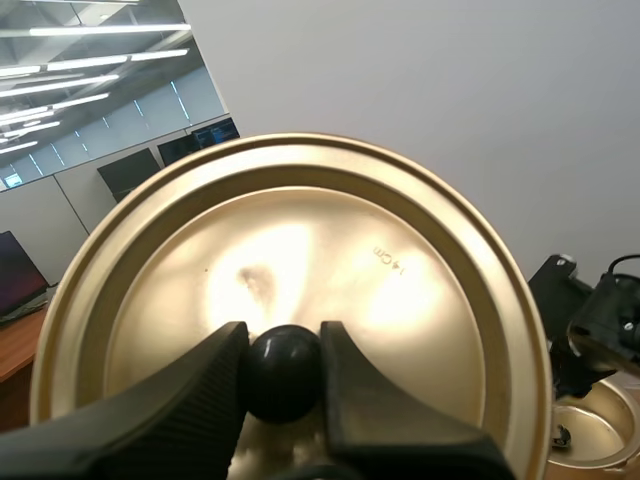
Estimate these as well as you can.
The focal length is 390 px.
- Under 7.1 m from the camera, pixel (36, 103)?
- Yep
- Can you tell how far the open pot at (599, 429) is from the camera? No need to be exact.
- Somewhere near 0.5 m.
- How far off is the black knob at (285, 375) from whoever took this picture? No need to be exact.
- I'd say 0.1 m.
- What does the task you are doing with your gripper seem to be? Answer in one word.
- Uncovering
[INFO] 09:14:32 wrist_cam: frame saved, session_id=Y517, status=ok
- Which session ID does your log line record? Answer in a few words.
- Session ID Y517
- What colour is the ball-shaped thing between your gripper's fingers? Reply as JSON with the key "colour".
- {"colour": "black"}
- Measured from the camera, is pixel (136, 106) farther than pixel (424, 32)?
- Yep
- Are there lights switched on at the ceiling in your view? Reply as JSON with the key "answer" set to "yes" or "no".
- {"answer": "yes"}
